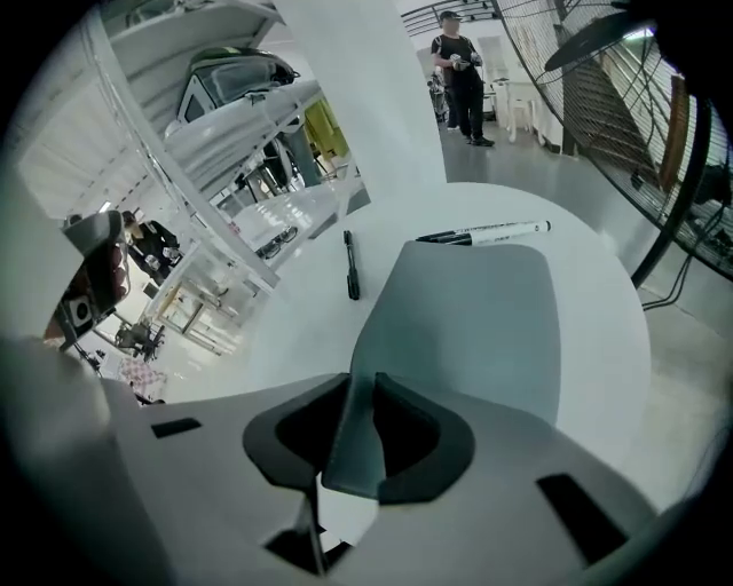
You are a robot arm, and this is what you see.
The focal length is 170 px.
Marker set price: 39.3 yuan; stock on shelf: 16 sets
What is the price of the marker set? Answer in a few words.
39.3 yuan

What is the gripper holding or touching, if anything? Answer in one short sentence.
The gripper is holding the edge of a flat, smooth grey-green item.

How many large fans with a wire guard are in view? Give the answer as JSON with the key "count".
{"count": 1}

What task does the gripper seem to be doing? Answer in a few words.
Handling a flat grey sheet-like item

What is the direct line distance between the pen at column 351, row 264 and the marker at column 487, row 232?
0.170 m

